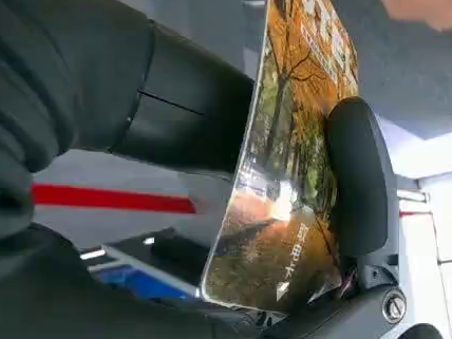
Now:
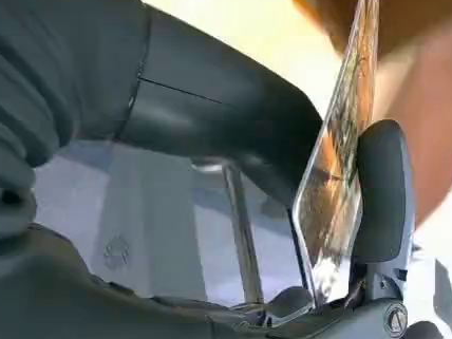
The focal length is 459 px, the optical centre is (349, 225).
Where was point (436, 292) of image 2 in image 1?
out of view
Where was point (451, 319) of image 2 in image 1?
out of view
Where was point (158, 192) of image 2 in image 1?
[205, 22]
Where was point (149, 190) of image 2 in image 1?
[195, 19]
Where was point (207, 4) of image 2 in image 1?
out of view
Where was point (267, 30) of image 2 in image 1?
out of view
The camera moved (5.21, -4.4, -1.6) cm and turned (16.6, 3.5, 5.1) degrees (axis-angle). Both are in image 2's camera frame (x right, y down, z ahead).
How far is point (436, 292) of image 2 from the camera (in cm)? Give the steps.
In image 1: out of view, so can't triangulate
Depth by eye ≈ 406.0 cm
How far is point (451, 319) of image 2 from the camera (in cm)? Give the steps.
In image 1: out of view, so can't triangulate
Depth by eye ≈ 393.9 cm
